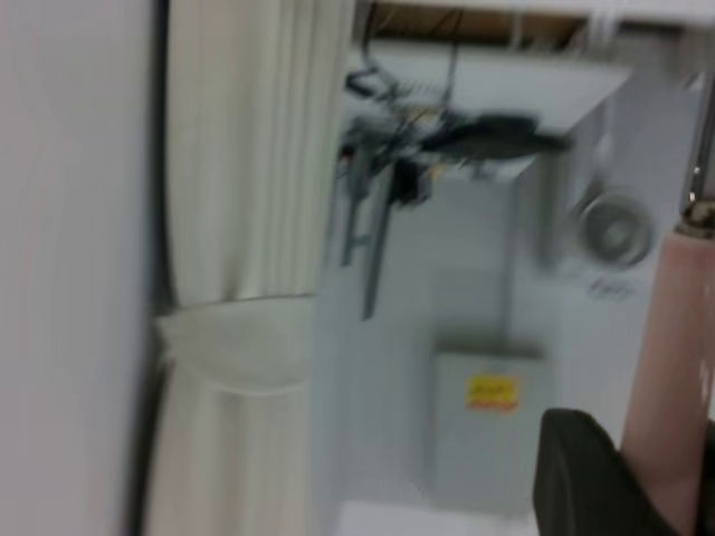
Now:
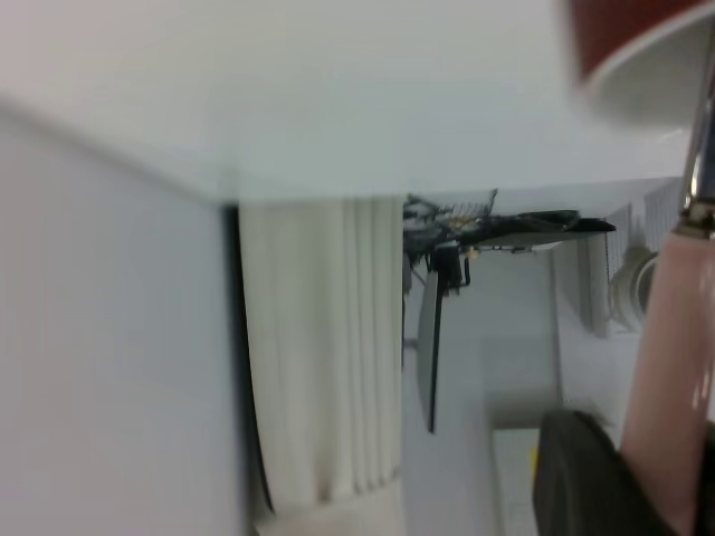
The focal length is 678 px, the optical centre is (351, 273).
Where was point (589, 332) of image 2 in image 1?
[542, 272]
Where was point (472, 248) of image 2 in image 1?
[433, 163]
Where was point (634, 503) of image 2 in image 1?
on the gripper
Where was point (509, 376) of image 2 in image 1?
[459, 307]
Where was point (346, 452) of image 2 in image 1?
[256, 250]
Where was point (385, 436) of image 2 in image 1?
[299, 245]
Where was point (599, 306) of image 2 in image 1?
[553, 246]
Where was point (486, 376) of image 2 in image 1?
[436, 305]
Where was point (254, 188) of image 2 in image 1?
out of view
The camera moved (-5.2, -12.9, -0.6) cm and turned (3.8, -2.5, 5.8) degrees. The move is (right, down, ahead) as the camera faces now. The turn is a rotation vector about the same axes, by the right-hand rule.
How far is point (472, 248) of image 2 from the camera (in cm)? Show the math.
Match in image 1: (433, 163)
Lens distortion: small
Without the rotation = (433, 163) rotated by (-3.8, 2.5, -5.8) degrees = (453, 199)
Disparity in y = 199 − 248 = -49 px
Pixels from centre = 199 − 273 = -74 px
Depth = (focal length × move down − pixels from centre × move ahead) ÷ disparity = (678 × (-12.9) − (-74) × (-0.6)) ÷ (-49) = (-8746.2 − 44.4) ÷ (-49) = -8790.6 ÷ (-49) = 179.4 cm
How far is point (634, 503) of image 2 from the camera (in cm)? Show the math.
Match in image 1: it moves with the camera, so can't triangulate
Depth ≈ 9.3 cm
